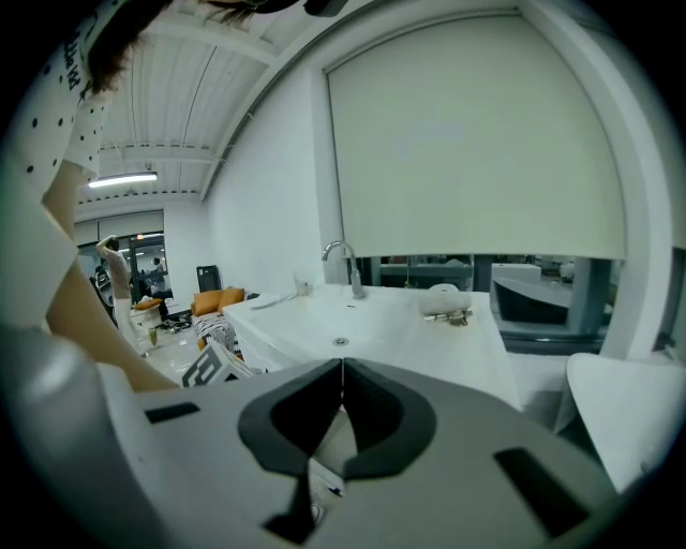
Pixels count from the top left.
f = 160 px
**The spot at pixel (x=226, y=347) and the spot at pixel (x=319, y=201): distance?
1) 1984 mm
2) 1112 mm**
2

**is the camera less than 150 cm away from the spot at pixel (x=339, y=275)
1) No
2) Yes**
2

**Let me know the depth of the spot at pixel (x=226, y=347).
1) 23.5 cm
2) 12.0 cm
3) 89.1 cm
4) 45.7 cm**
3

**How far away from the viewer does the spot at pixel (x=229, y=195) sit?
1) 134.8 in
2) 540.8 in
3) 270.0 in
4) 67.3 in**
4

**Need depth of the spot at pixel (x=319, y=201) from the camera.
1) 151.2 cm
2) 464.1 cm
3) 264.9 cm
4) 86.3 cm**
4

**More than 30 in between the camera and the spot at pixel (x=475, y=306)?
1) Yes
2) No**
2

